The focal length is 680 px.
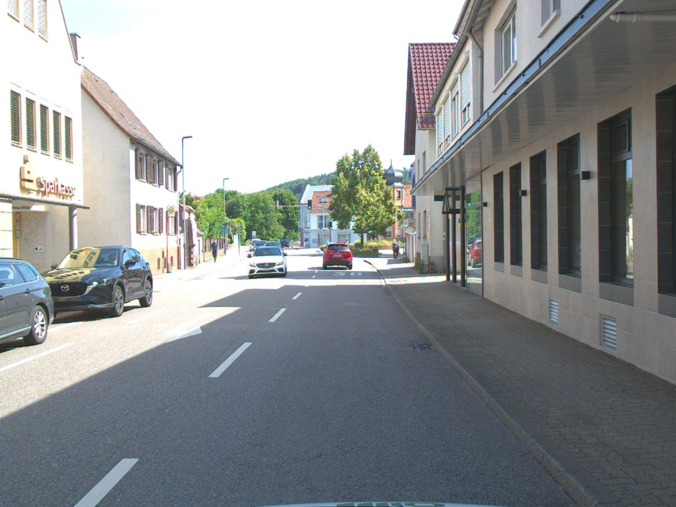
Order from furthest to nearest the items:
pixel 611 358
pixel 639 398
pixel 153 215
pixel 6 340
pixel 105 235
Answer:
pixel 153 215, pixel 105 235, pixel 6 340, pixel 611 358, pixel 639 398

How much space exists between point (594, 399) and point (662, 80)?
3.21m

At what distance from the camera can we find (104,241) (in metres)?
33.0

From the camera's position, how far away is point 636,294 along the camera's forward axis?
25.4ft

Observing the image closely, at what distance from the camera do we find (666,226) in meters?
7.45

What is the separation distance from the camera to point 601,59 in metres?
6.38

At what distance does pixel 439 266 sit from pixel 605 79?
26.1m

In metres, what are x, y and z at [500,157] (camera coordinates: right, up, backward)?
(3.54, 2.00, -14.80)

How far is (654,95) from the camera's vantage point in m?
7.16

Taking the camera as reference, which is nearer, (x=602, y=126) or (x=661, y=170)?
(x=661, y=170)

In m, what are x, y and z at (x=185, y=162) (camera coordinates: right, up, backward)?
(-9.92, 5.61, -44.63)

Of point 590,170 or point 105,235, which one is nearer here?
point 590,170

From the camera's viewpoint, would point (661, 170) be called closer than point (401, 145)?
Yes

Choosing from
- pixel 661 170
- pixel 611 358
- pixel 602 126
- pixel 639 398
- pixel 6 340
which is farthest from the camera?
pixel 6 340

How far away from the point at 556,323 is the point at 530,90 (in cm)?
470

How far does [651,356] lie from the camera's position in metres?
7.38

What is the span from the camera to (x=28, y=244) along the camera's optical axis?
32.7m

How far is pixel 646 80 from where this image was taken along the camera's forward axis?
7.30 metres

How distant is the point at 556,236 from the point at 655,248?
11.7 feet

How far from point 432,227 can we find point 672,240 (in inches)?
998

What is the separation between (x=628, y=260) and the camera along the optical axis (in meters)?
7.93

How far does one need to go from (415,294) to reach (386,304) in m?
2.40

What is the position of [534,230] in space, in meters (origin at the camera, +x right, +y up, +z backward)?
(3.66, 0.40, -12.61)
